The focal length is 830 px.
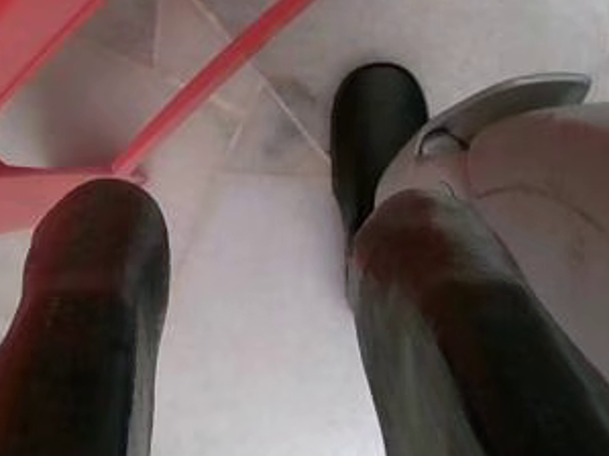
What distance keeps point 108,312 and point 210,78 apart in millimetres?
435

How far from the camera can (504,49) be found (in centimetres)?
61.5

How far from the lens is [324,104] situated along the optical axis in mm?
622

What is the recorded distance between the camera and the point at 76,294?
0.07 meters

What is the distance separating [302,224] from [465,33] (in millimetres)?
184

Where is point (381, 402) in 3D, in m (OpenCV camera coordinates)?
(0.009, 0.020, 0.098)

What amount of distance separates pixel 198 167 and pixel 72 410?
0.58 meters

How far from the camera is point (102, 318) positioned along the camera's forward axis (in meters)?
0.07

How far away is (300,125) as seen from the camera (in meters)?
0.62

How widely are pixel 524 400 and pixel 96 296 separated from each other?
3.6 centimetres

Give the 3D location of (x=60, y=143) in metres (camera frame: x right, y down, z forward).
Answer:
(-0.192, -0.066, 0.634)

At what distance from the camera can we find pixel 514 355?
0.226ft

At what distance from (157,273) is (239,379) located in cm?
58.2

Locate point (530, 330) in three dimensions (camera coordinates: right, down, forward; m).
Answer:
(0.018, 0.009, 0.072)

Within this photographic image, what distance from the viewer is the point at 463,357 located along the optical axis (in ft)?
0.23

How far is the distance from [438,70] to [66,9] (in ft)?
1.44

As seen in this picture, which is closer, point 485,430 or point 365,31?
point 485,430

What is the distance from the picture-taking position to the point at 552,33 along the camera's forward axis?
613 millimetres

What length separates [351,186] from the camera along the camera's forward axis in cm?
59.5
